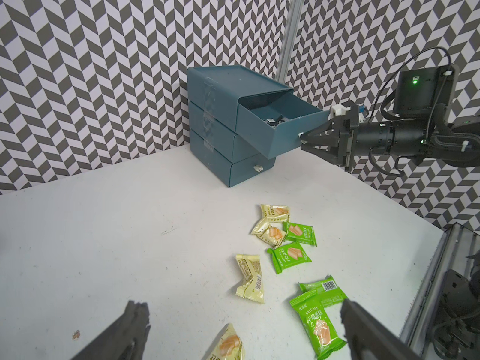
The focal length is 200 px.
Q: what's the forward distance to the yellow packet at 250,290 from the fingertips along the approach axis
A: 177 millimeters.
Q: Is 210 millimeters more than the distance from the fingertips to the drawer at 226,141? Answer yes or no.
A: No.
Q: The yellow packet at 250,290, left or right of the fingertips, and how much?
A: Right by 33 millimeters.
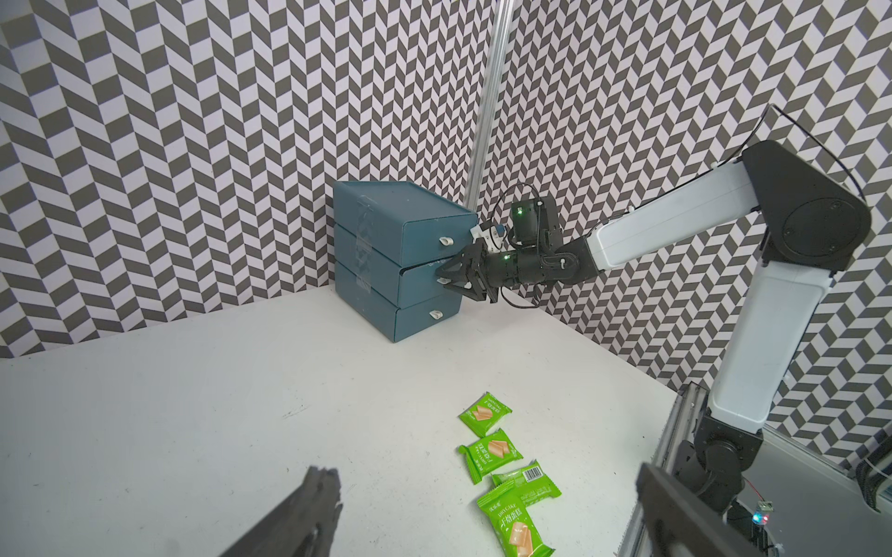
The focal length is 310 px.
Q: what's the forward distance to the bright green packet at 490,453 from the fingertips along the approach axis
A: 234 millimeters.
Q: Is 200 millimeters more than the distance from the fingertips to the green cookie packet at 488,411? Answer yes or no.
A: No.
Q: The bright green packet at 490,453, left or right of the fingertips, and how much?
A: Right by 28 millimeters.
